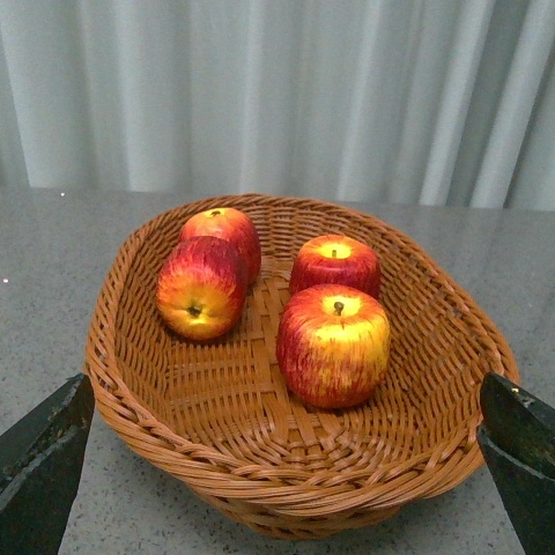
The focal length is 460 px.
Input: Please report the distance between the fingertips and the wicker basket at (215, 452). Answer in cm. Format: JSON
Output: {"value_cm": 9.7}
